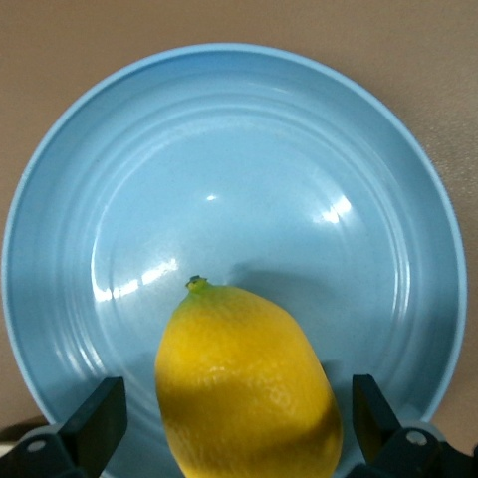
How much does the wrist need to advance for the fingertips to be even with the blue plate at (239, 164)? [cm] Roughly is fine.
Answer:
2 cm
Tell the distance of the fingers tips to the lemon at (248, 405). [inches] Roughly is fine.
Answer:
2 in
